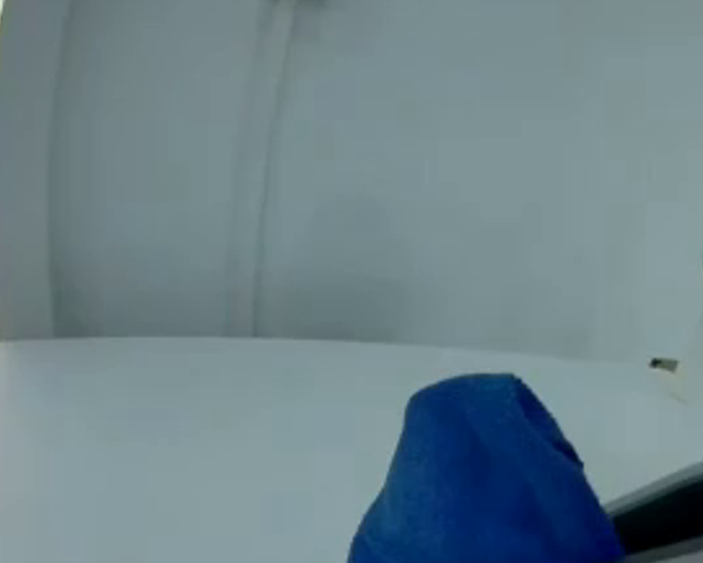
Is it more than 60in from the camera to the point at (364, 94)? No.
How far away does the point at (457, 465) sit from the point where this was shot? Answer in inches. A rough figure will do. Roughly 3in.
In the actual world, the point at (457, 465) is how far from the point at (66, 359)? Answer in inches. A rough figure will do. Roughly 16in.
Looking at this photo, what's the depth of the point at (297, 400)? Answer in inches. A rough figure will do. Roughly 13in.
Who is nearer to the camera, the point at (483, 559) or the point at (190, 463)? The point at (483, 559).
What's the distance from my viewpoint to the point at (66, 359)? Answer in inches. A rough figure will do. Roughly 14in.
